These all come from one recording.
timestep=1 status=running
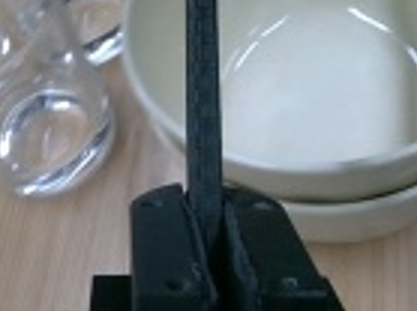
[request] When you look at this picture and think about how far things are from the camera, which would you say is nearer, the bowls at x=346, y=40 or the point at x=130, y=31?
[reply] The point at x=130, y=31 is closest.
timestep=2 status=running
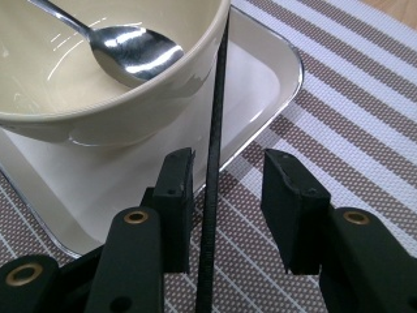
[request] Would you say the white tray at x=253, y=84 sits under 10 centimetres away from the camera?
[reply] nope
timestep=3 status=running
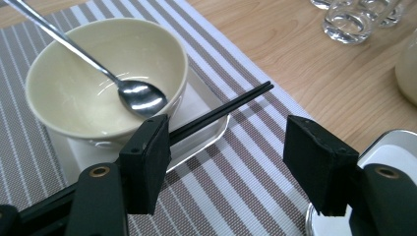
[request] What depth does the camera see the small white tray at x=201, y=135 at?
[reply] About 21.2 centimetres from the camera.
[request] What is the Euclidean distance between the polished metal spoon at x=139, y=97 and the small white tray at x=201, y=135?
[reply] That's roughly 6.9 centimetres.
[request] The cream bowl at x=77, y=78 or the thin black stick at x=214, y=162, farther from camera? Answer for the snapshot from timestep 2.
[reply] The cream bowl is further away.
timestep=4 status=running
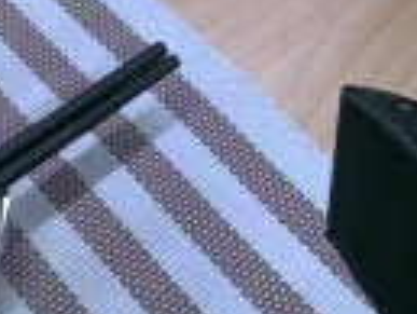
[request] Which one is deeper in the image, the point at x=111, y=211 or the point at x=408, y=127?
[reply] The point at x=111, y=211.
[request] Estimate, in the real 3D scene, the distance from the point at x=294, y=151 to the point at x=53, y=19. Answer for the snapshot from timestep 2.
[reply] My estimate is 14.9 centimetres.
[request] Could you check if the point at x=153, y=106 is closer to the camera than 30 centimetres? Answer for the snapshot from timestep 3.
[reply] yep
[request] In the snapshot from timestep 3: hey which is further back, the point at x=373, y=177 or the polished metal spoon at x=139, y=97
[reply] The polished metal spoon at x=139, y=97, it's more distant.
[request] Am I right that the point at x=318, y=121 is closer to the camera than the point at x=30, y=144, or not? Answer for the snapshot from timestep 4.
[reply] nope
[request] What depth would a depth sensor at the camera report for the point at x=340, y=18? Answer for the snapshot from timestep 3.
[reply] 28.3 centimetres.
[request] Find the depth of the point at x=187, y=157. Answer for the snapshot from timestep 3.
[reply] The point at x=187, y=157 sits about 19.8 centimetres away.
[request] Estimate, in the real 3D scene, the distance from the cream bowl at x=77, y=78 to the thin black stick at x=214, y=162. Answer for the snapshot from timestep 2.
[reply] Around 10.2 centimetres.
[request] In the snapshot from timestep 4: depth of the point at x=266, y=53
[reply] Somewhere near 22.6 centimetres.
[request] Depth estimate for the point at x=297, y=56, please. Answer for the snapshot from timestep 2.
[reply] Roughly 14.9 centimetres.
